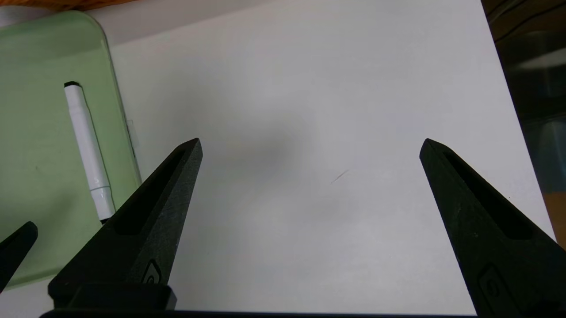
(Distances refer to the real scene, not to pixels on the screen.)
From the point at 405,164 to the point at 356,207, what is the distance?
0.069 meters

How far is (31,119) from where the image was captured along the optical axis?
30.8cm

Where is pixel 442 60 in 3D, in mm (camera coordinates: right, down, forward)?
(170, -109, 309)

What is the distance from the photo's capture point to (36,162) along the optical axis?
0.305 meters

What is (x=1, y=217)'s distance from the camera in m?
0.302

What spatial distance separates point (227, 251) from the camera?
0.981 feet

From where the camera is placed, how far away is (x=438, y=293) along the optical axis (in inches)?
11.53

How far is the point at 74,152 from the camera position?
306 millimetres

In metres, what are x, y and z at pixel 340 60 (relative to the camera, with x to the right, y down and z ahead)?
(0.060, -0.109, 0.310)

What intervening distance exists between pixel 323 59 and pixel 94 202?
11.03 inches

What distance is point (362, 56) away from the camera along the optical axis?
31.0 cm

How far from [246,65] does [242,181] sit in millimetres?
126

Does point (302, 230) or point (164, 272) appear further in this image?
point (302, 230)

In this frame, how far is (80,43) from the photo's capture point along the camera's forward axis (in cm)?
31.3

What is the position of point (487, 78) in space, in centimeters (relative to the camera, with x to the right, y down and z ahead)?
(21.8, -8.9, 30.7)

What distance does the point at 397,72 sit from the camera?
0.309 meters

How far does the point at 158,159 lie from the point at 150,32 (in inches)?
5.58

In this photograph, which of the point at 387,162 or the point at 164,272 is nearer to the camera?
the point at 164,272

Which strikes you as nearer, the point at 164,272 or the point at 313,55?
the point at 164,272

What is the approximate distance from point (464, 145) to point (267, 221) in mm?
224

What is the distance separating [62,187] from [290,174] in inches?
9.61
